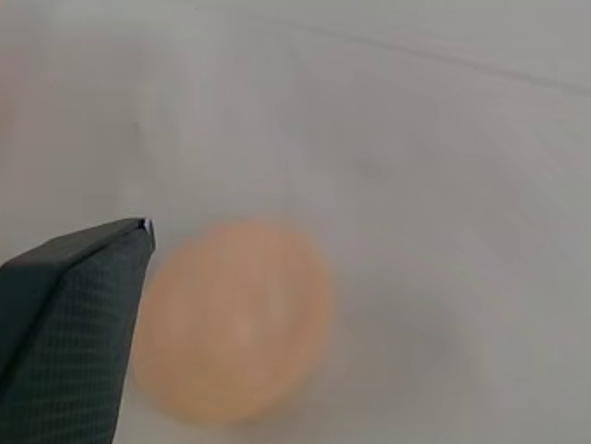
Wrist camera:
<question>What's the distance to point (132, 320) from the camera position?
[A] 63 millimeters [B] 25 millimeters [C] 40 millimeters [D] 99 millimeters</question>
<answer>D</answer>
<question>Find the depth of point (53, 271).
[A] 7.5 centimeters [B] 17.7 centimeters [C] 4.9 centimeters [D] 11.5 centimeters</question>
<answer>A</answer>
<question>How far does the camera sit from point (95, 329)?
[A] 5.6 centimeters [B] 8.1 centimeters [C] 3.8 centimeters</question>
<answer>B</answer>
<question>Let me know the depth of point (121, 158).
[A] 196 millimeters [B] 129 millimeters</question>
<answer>A</answer>
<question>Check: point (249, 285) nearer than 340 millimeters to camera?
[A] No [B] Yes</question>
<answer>B</answer>
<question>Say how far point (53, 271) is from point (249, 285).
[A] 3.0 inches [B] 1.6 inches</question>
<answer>A</answer>
